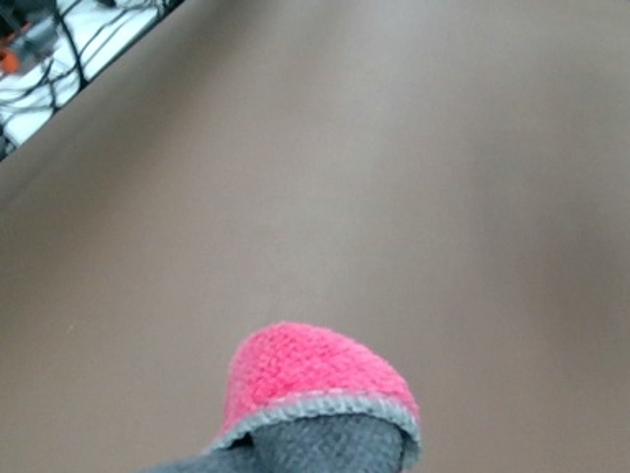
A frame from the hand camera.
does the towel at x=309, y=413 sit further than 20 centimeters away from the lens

no

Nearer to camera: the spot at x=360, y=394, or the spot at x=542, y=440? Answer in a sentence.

The nearer to the camera, of the spot at x=360, y=394 and the spot at x=542, y=440, is the spot at x=360, y=394.

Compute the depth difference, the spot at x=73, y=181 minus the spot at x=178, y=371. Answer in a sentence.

Behind the spot at x=178, y=371, at a greater camera distance, sits the spot at x=73, y=181, by 14.8 centimeters.

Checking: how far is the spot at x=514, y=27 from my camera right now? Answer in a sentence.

From the lens, the spot at x=514, y=27 is about 105.6 centimeters away.

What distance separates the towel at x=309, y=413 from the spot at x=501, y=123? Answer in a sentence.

A string stretched from the towel at x=309, y=413 to the spot at x=501, y=123 would measure 73.5 centimeters.

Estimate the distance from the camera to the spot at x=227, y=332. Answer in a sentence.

Relative to the camera, the spot at x=227, y=332 sits at a depth of 49.4 centimeters.

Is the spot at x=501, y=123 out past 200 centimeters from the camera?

no

